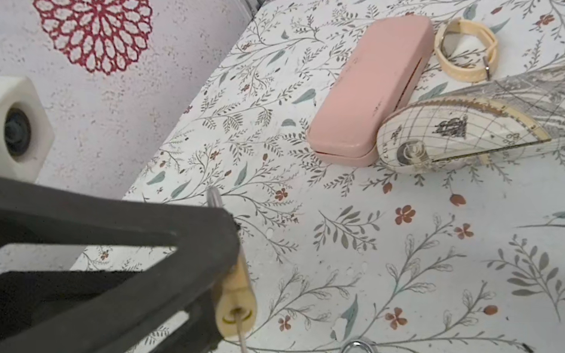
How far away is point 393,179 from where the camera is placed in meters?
0.348

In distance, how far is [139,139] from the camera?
0.648 metres

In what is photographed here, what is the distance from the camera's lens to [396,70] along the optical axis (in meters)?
0.383

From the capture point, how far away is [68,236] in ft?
0.341

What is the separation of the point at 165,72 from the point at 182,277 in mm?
621

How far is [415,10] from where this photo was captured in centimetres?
47.5

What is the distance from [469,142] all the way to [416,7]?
244 millimetres

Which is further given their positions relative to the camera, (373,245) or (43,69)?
(43,69)

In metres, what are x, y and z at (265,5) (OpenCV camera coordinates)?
(-0.032, -0.272, 0.697)

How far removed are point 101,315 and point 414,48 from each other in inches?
14.74

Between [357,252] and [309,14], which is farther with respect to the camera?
[309,14]

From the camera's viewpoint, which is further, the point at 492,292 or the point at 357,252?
the point at 357,252

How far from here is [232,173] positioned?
46.5cm

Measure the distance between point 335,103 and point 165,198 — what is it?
244 millimetres

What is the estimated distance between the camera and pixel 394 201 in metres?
0.335

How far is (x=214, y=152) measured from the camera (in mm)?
507

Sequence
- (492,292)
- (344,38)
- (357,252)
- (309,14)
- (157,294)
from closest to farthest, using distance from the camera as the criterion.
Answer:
(157,294)
(492,292)
(357,252)
(344,38)
(309,14)

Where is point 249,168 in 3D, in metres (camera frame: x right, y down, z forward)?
(-0.039, -0.008, 0.456)

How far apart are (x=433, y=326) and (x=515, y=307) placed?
4.8 centimetres

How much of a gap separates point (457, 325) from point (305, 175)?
0.637ft

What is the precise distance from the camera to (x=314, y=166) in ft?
1.333

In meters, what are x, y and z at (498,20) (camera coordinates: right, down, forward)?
(0.205, -0.139, 0.402)

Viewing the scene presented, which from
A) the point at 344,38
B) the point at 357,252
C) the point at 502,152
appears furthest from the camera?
the point at 344,38
